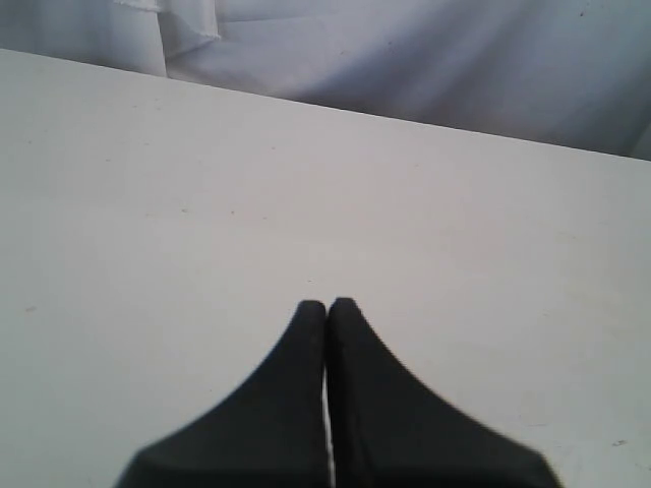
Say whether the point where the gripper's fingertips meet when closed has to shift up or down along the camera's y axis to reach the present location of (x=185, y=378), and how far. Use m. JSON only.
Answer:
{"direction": "down", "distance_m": 0.064}

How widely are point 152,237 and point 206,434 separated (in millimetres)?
375

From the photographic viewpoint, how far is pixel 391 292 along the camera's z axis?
0.394 m

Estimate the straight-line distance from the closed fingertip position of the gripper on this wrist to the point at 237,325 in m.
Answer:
0.239

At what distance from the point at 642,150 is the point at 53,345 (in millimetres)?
922

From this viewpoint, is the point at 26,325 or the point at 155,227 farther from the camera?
the point at 155,227

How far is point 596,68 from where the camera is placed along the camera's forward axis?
80.7cm

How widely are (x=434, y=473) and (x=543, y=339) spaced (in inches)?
14.22

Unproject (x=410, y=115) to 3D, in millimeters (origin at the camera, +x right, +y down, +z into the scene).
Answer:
(151, -185, 874)

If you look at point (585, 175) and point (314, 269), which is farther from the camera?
point (585, 175)

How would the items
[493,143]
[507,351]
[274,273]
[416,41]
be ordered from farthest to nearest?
1. [416,41]
2. [493,143]
3. [274,273]
4. [507,351]

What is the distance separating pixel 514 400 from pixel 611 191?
0.369m

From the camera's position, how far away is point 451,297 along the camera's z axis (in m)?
0.399

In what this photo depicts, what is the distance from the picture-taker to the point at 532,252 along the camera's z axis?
46.5 centimetres

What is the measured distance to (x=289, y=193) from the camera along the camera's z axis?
1.629 ft

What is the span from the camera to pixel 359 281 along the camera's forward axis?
40.1 centimetres

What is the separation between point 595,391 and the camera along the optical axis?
33.9cm

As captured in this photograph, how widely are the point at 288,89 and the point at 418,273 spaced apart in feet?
1.754

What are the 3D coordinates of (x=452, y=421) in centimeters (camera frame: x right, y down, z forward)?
(1.7, 2.7, 6.7)

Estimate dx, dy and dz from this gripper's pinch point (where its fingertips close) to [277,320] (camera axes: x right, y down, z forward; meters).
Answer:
(-0.035, 0.039, 0.235)

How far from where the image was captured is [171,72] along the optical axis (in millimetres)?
879

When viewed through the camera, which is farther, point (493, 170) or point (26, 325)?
point (493, 170)

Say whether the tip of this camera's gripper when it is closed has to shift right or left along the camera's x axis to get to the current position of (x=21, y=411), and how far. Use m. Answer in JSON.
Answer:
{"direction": "left", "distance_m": 0.168}

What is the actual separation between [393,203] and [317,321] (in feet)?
1.348

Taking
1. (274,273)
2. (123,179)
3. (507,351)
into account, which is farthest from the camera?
(123,179)

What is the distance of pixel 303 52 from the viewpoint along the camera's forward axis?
0.823 metres

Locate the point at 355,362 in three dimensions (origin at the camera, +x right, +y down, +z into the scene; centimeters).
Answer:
(0.5, 2.4, 8.6)
